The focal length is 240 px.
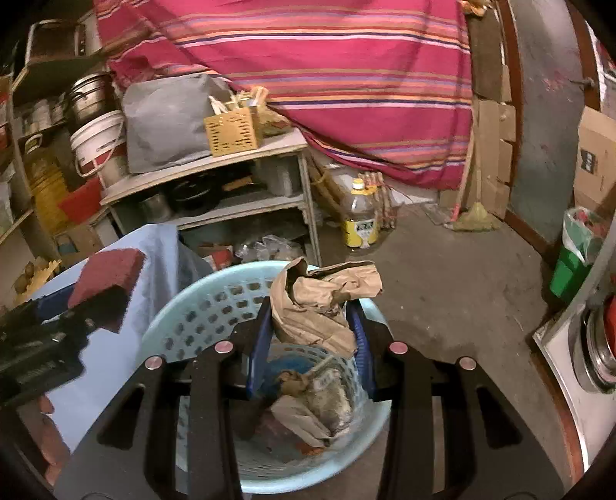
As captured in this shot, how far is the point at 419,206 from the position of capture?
134.7 centimetres

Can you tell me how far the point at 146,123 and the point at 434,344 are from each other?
1240mm

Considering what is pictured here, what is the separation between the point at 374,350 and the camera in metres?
0.077

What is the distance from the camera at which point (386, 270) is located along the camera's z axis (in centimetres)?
97.2

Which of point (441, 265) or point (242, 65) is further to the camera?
point (441, 265)

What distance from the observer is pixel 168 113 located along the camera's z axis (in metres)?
0.596

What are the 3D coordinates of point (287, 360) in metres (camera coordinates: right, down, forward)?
(-0.034, 0.191, 0.363)

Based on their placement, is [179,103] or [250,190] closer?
[179,103]

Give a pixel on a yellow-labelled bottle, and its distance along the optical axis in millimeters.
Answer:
(362, 215), 982 millimeters

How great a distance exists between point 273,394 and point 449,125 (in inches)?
52.74

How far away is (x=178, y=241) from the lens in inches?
18.29

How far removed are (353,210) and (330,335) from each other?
912mm

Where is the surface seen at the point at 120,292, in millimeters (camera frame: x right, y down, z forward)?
(-119, 30, 115)

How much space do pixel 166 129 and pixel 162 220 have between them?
363mm

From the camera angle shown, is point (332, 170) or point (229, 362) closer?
point (229, 362)

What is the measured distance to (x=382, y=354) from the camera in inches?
2.98

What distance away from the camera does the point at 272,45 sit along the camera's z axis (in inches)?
27.46

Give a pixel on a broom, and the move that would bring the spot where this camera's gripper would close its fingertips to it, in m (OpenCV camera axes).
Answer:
(473,215), offset (0.920, -0.204, 0.951)

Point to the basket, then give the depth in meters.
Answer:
(200,307), 0.270 meters

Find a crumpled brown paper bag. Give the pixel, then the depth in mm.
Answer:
[319, 300], 106 mm

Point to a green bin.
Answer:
[573,262]

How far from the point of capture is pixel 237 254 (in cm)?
94.0
